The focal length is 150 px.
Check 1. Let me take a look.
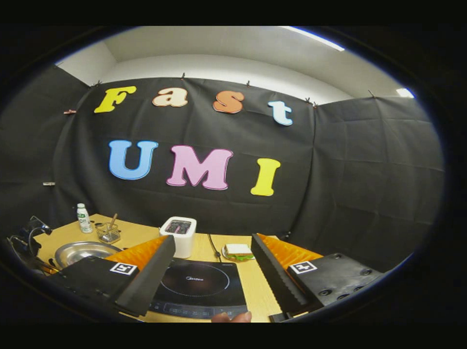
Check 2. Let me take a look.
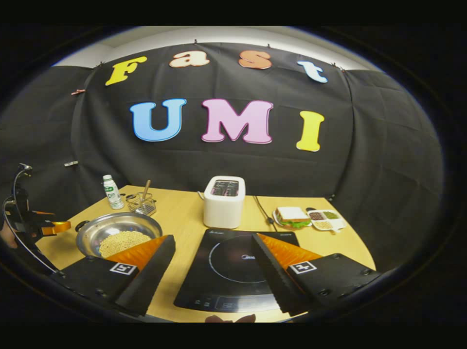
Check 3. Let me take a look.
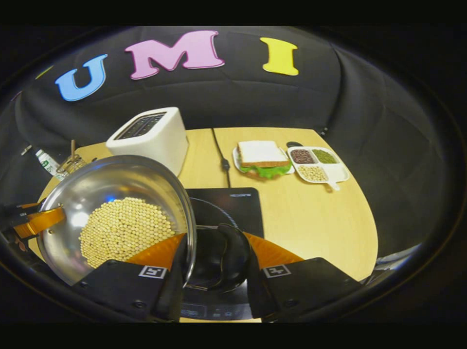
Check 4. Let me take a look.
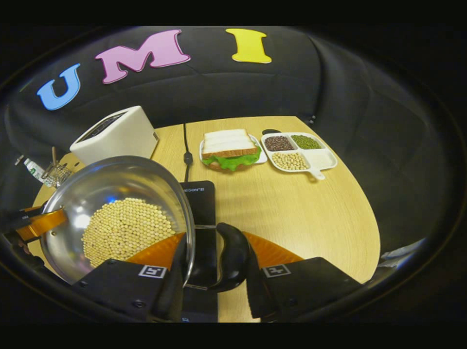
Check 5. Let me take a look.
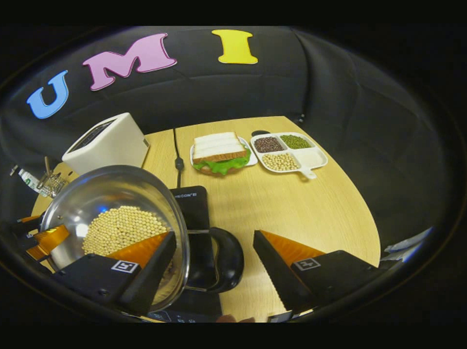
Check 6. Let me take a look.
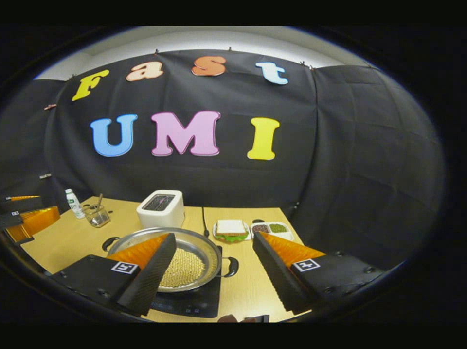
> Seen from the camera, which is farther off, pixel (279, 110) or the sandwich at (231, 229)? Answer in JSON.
{"estimate": "pixel (279, 110)"}
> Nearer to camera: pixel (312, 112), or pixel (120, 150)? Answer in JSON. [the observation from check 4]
{"estimate": "pixel (120, 150)"}
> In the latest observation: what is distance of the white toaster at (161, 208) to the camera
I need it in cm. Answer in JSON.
{"estimate_cm": 41.9}
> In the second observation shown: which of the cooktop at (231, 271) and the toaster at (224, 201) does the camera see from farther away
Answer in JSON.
{"estimate": "toaster"}
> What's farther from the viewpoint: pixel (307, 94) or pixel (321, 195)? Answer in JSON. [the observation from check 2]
{"estimate": "pixel (321, 195)"}
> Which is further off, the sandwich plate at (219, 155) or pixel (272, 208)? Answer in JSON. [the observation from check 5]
{"estimate": "sandwich plate at (219, 155)"}
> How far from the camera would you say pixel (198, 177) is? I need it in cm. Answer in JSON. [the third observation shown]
{"estimate_cm": 31.7}
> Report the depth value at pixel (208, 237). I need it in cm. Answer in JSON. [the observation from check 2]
{"estimate_cm": 36.5}
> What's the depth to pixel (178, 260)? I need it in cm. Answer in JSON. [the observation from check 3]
{"estimate_cm": 7.8}
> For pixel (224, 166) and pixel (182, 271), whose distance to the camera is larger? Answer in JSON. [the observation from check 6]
{"estimate": "pixel (224, 166)"}
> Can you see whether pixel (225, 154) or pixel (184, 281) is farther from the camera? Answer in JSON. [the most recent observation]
{"estimate": "pixel (225, 154)"}
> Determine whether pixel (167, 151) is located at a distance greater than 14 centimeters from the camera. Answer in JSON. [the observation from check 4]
{"estimate": true}
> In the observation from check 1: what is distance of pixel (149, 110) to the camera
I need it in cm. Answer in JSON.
{"estimate_cm": 74.6}
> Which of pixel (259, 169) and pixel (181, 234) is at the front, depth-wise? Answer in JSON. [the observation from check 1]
{"estimate": "pixel (181, 234)"}
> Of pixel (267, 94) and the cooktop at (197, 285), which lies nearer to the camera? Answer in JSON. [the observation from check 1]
{"estimate": "cooktop at (197, 285)"}
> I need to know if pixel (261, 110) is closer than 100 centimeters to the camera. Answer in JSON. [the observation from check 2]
{"estimate": true}
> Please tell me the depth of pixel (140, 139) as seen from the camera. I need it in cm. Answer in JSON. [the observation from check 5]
{"estimate_cm": 30.8}
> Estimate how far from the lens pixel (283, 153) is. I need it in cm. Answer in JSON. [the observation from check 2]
{"estimate_cm": 76.1}
